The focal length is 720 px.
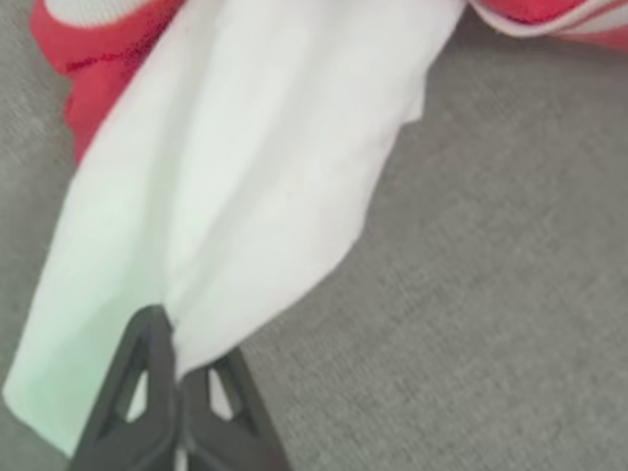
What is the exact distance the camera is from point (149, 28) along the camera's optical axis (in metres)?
0.14

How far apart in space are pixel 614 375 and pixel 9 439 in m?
0.13

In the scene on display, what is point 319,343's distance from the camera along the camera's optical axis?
0.16 metres

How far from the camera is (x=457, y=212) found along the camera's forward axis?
0.573 feet

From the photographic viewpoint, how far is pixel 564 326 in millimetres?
174

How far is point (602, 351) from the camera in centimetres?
17.4

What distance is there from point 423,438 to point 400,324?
0.03 meters

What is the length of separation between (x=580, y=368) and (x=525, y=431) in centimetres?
1.9

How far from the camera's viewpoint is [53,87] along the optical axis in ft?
0.55

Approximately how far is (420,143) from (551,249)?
0.126 ft

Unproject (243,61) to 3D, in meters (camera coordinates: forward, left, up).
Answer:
(0.116, 0.012, 0.029)

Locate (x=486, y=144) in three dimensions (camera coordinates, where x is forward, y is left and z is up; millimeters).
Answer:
(180, -40, 22)

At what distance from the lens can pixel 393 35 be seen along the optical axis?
0.12 meters

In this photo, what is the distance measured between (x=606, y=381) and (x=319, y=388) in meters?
0.07

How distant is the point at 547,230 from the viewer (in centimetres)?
17.8

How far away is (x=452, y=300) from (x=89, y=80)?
0.310 feet

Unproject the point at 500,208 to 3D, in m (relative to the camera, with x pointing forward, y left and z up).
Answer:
(0.177, -0.043, 0.007)

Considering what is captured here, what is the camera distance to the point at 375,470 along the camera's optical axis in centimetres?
16.0
